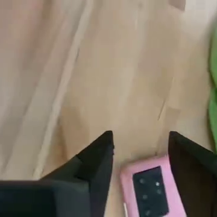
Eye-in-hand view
1. What is the two-direction offset between the gripper axis and the phone @ (x=151, y=189), in centimetres?
0.9 to the right; 6.4 down
2. How far forward until the jaws are level with the phone @ (x=151, y=189), in centimetres?
3.2
